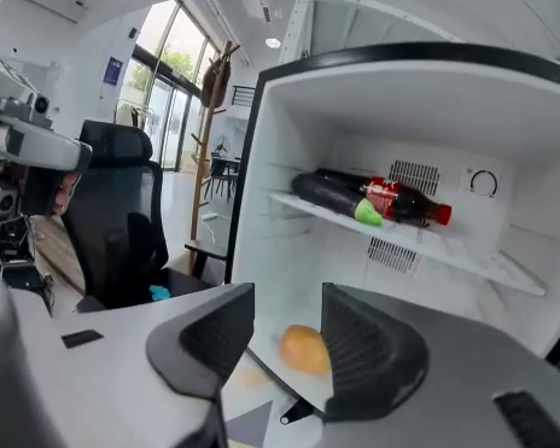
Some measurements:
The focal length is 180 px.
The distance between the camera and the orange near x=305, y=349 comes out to 26 centimeters.
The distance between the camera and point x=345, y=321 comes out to 9 centimeters.
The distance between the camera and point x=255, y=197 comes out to 27 centimeters.
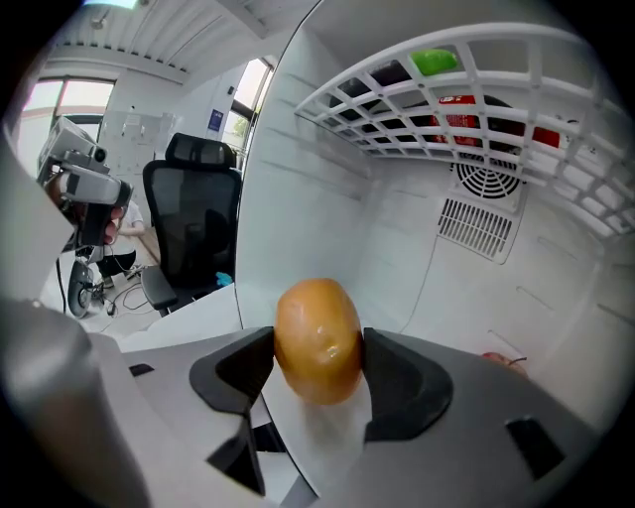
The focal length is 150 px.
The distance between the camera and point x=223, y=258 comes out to 79 centimeters.
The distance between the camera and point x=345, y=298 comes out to 10 centimeters.
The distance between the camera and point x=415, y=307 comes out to 19 centimeters.
